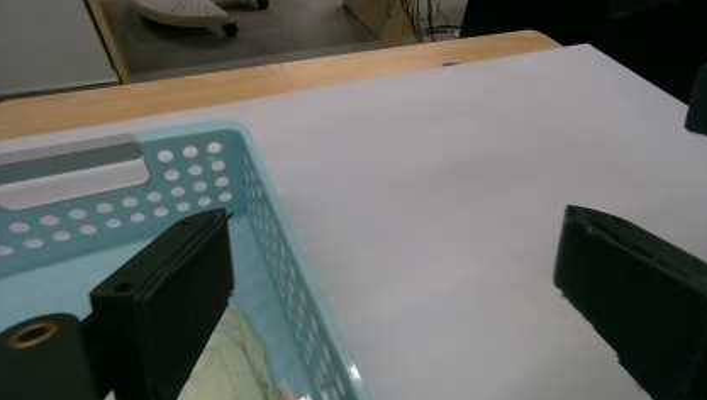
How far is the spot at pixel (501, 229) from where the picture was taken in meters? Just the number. 0.318
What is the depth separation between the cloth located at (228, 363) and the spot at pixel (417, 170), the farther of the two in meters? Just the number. 0.150
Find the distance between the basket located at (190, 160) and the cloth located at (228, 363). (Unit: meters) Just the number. 0.130
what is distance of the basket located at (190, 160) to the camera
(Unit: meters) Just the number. 0.244
